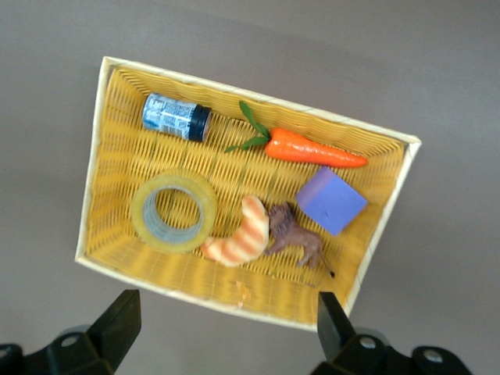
Is the yellow basket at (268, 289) leftwards compared to the claw?
[A] Yes [B] No
Answer: B
How far across, left or right, is the tape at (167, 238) from the jaws?
[A] left: 4.1 in [B] right: 4.1 in
Answer: A
how far sideways is the toy carrot from the tool tip
[A] left: 2.2 in [B] right: 2.2 in
Answer: B
camera view, up or down, to get the fingers pointed at the toy carrot
[A] up [B] down
Answer: A
